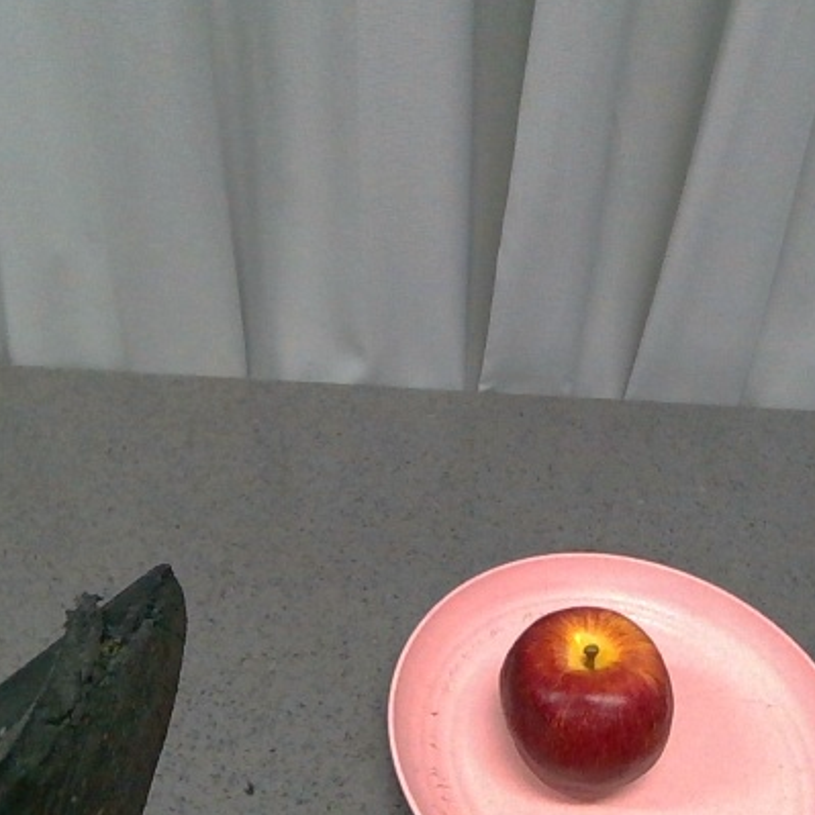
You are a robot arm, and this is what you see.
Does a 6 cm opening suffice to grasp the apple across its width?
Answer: No
